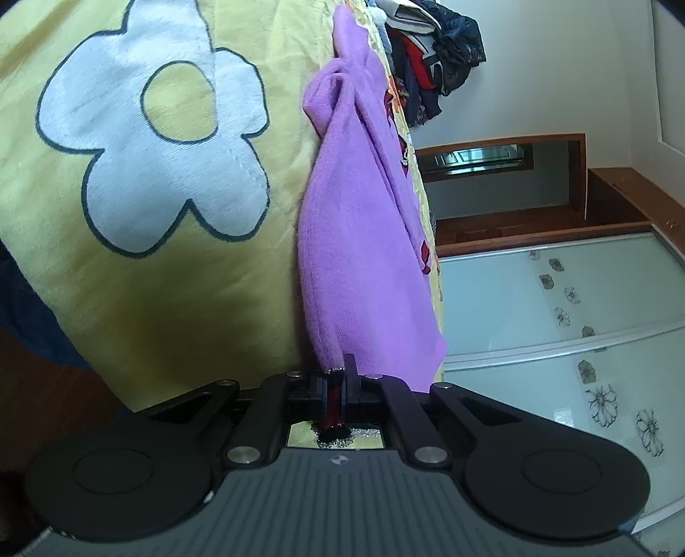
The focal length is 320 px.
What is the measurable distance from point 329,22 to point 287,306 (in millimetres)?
282

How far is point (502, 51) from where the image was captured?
1709mm

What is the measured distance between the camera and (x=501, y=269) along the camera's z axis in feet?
5.209

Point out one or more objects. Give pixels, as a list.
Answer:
- purple sweater [355,240]

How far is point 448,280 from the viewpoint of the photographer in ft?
5.515

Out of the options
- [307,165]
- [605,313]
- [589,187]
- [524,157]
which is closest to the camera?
[307,165]

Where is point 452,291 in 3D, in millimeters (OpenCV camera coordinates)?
(601, 20, 1610)

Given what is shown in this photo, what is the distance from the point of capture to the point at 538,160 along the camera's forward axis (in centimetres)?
249.2

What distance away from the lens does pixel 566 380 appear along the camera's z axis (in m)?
0.956

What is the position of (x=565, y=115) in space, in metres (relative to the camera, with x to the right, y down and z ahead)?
(1.914, -1.445, 1.884)

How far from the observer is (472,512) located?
0.143 feet

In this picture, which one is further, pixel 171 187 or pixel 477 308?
pixel 477 308

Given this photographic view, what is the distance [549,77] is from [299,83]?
2799 millimetres

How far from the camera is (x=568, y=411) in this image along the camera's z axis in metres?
0.869

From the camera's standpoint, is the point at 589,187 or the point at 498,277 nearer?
the point at 498,277

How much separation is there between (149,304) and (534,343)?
4.604 feet

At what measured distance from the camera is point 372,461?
0.196 ft

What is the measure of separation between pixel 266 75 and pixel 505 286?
162.9 centimetres
